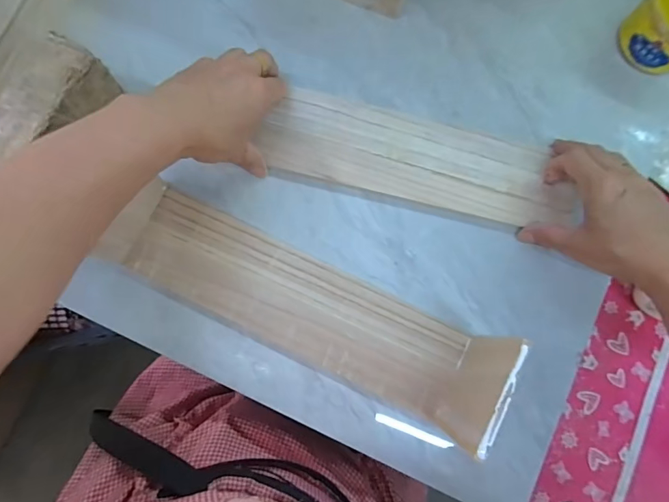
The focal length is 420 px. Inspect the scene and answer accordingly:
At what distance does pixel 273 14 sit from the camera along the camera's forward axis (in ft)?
1.501

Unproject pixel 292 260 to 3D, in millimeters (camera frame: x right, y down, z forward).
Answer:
(-41, 9, 403)

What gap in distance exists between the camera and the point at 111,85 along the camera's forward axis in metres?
0.359

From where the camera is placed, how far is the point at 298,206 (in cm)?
41.6

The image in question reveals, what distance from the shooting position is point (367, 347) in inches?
15.59

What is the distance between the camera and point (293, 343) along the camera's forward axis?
0.393 metres

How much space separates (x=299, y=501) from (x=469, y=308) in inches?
9.28

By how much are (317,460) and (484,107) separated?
401 millimetres

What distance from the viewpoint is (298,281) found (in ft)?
1.309

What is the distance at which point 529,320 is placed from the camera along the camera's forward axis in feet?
1.346

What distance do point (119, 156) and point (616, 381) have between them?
18.63 inches

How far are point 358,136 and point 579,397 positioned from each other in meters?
0.335

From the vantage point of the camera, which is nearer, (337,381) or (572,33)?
(337,381)

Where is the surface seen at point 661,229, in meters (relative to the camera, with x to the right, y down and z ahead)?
(0.255, -0.017, 0.333)

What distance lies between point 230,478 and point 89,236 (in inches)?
9.79

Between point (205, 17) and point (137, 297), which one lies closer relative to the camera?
point (137, 297)

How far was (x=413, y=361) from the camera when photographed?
0.395 meters

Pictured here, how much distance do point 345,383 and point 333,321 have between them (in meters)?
0.057

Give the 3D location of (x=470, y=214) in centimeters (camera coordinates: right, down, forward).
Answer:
(13.6, -3.6, 42.5)

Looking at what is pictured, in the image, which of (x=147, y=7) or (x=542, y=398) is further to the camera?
(x=147, y=7)

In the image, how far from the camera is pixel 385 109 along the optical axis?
435mm
